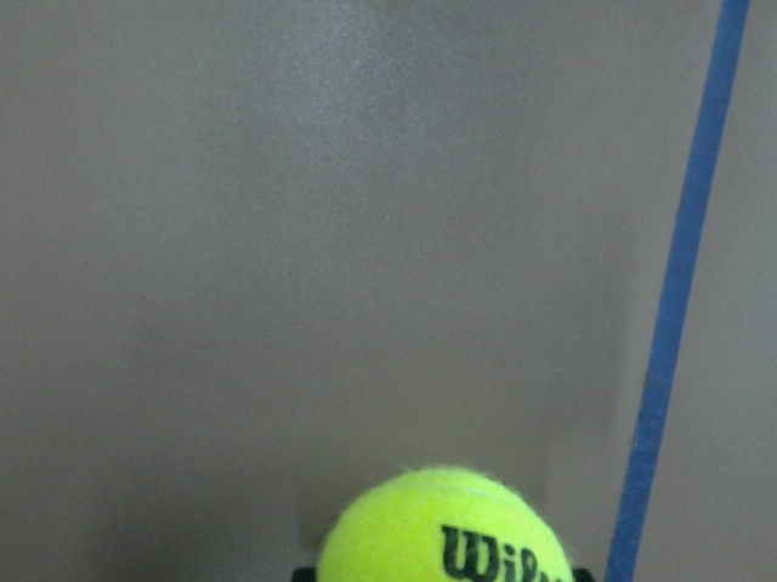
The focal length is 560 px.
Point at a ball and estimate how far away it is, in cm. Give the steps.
Position in the image: (438, 524)
Endpoints: (335, 524), (545, 524)
Size in pixels = 545 - 335 = 210 px
Physical size ≈ 5.3 cm
Distance = focal length × physical size / size in pixels = 560 × 5.3 / 210 = 14.1 cm
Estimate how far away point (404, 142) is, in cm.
17.3
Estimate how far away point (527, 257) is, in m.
0.18
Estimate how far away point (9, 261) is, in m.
0.16
